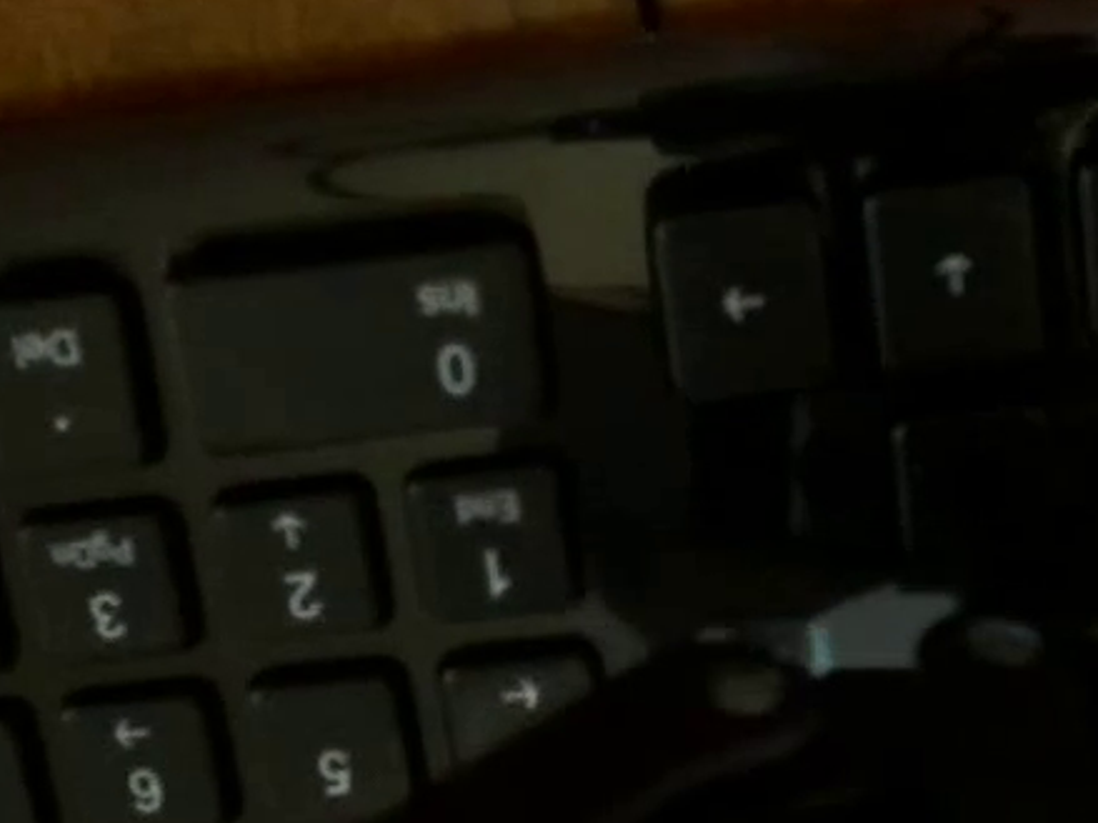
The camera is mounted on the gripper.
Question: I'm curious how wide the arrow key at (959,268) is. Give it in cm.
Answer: 1.5cm

